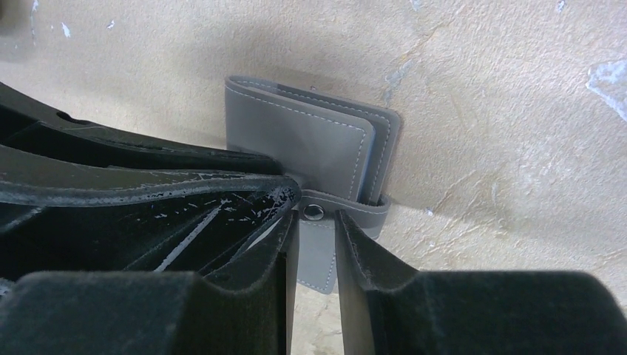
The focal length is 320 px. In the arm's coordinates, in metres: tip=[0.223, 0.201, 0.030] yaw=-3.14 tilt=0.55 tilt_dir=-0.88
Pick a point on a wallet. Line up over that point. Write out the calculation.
Wallet: at (327, 134)
Where the gripper would land: (317, 214)
Gap right in the picture ≈ 0.003 m
Gap up in the picture ≈ 0.038 m
Picture right, in the arm's axes = (cos(yaw), sin(yaw)) = (cos(-3.14), sin(-3.14)) = (-1.000, -0.002)
Picture up, in the arm's axes = (-sin(yaw), cos(yaw)) = (0.002, -1.000)
Move = gap right · picture right + gap up · picture up = 0.003 · (-1.000, -0.002) + 0.038 · (0.002, -1.000) = (-0.003, -0.038) m
Goal = tip + move = (0.223, 0.201) + (-0.003, -0.038) = (0.220, 0.163) m
Length of the move = √((-0.003)² + (-0.038)²) = 0.038 m
Already lined up (within 0.02 m)? 0.038 ≥ 0.02, so no
